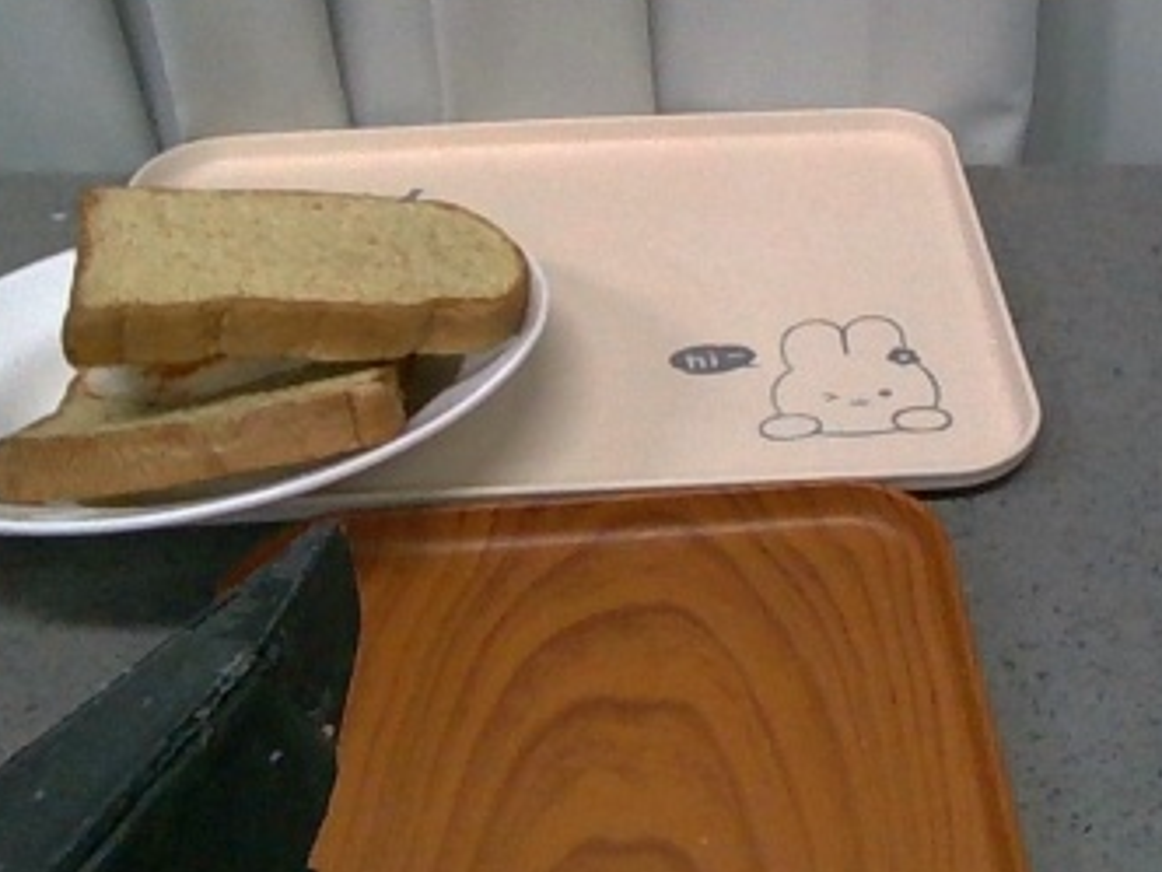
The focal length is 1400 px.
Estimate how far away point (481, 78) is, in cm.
65.1
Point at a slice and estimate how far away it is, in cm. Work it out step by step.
Location: (183, 278)
Edge pixels: (75, 276), (526, 276)
Size in the image = 526 - 75 = 451 px
Real size ≈ 13.8 cm
Depth = focal length · real size / size in the image = 1400 · 13.8 / 451 = 42.8 cm
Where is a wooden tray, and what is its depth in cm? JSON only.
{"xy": [673, 803], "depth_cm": 36.2}
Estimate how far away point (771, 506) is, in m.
0.453
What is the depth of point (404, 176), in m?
0.651
